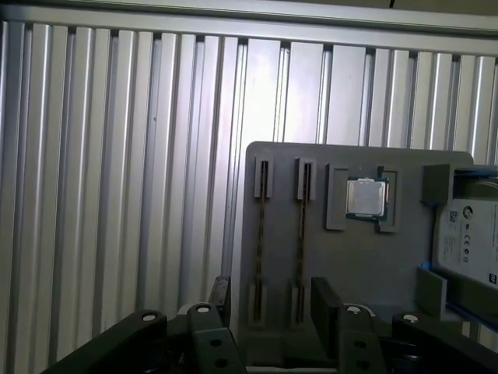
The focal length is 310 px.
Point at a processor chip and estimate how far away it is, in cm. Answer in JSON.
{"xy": [367, 192], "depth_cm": 26.5}
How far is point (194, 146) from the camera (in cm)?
28.0
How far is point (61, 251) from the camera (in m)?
0.284
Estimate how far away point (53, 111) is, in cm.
28.0
